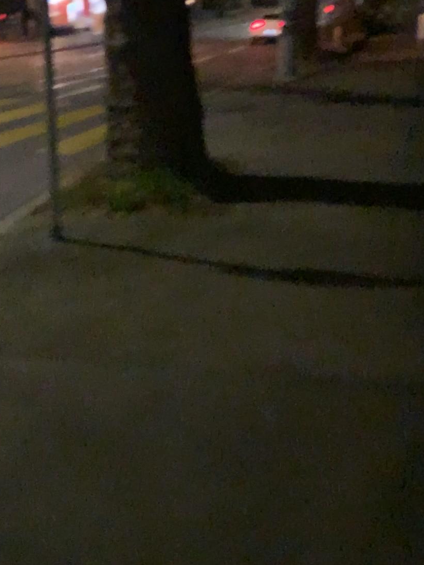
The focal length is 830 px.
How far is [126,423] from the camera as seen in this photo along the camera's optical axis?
3.35 m

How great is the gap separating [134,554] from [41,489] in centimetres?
49

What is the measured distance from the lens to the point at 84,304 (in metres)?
4.73

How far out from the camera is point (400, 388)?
11.8ft

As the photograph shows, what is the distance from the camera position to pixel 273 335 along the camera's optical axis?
4.24 m

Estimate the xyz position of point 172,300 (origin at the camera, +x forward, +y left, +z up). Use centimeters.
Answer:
(478, 22, -10)

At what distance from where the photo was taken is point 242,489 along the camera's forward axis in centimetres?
290

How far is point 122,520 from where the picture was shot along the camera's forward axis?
2739mm

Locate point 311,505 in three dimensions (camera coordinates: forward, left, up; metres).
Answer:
(2.82, -0.32, -0.72)

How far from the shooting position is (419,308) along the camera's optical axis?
4504 mm

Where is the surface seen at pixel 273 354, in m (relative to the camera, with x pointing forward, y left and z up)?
(4.00, -0.29, -0.34)

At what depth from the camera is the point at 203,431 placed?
3.28 metres

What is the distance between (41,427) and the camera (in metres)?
3.33
